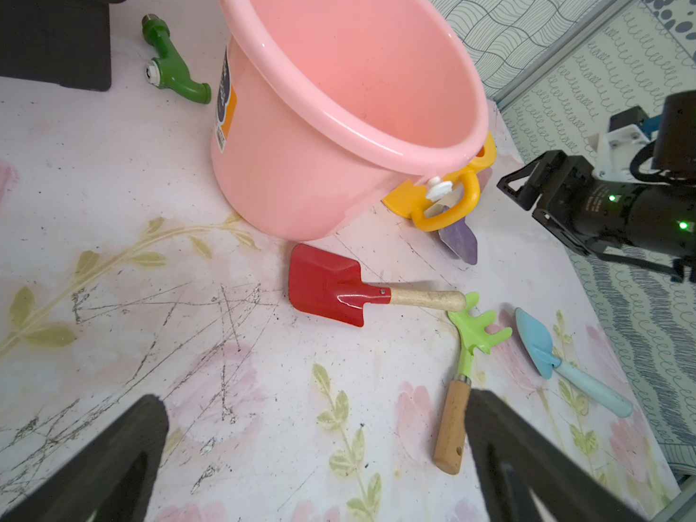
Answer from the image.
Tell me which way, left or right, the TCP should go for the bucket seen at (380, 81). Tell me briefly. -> I'd say right.
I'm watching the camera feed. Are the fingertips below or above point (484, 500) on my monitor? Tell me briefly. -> The fingertips appear above point (484, 500) in the camera image.
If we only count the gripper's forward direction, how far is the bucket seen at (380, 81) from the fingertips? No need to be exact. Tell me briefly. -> Approx. 301 millimetres.
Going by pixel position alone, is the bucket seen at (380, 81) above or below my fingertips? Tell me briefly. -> The bucket seen at (380, 81) appears above the fingertips in the image.
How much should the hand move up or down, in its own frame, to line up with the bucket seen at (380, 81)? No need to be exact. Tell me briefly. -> 67 millimetres up relative to the gripper axis.
